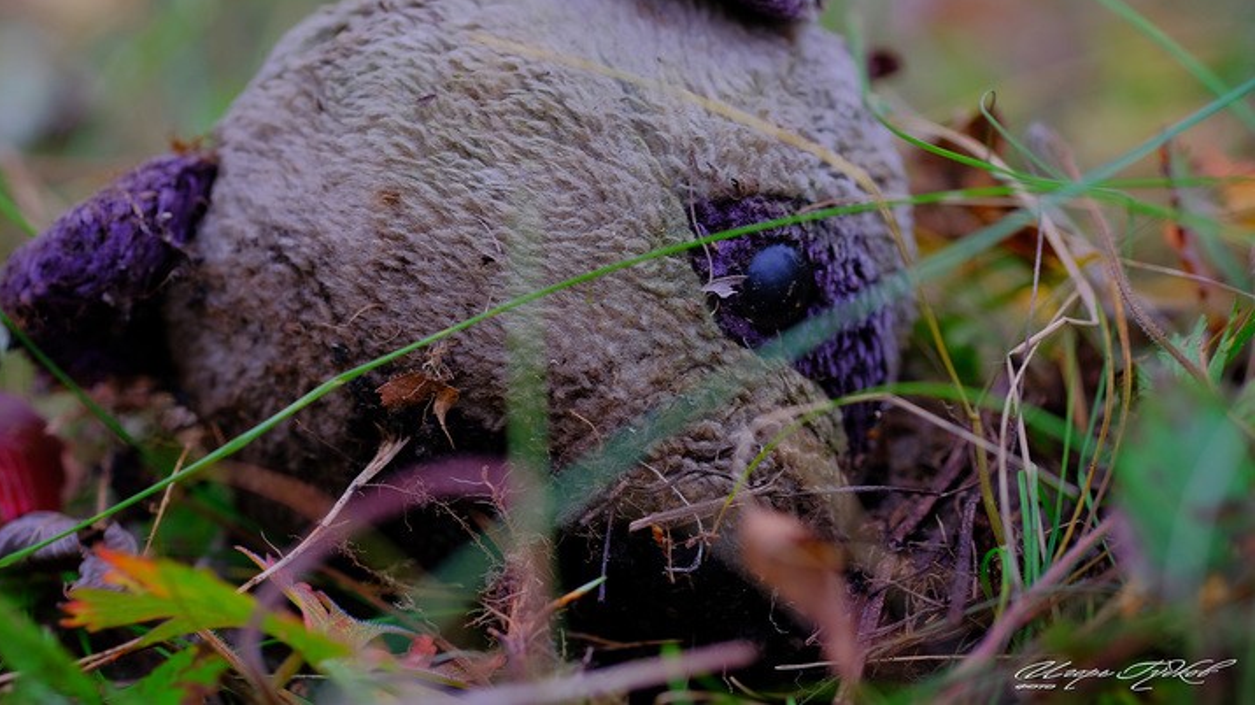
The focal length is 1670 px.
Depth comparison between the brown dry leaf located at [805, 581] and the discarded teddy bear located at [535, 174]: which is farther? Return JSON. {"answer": "discarded teddy bear"}
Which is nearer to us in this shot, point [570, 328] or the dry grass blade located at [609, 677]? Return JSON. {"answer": "dry grass blade located at [609, 677]"}
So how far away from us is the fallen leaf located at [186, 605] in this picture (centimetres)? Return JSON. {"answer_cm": 22.6}
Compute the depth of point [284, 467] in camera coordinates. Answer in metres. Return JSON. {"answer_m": 0.280}
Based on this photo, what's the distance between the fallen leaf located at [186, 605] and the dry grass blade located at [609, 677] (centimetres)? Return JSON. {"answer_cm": 5.8}
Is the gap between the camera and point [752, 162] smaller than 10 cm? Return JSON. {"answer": false}
